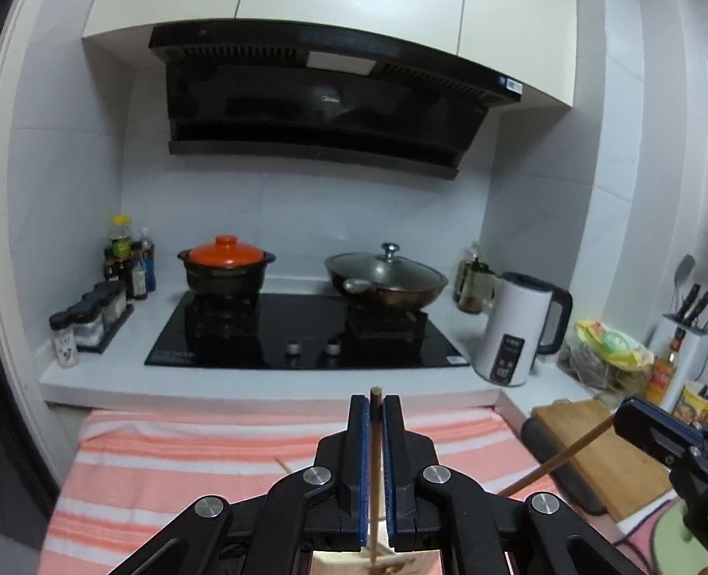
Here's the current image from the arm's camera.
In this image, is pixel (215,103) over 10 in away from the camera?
yes
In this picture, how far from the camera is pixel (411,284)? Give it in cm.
82.3 cm
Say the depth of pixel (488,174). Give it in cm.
117.0 cm
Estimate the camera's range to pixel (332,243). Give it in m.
1.151 m
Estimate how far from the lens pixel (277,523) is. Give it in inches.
2.4 in
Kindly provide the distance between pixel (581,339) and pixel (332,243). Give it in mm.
819 mm
